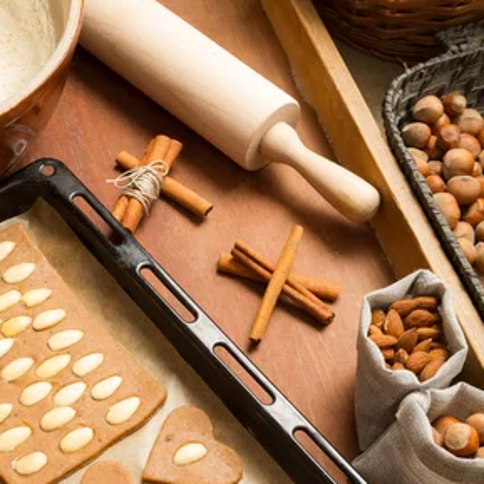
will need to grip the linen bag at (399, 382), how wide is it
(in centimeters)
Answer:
6.2 cm
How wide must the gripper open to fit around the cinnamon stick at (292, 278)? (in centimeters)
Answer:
1.4 cm
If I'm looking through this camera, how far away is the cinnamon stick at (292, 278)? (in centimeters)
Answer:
103.9 cm
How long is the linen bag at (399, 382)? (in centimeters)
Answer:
11.2 cm
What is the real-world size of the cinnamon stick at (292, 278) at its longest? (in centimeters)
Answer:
8.2 cm
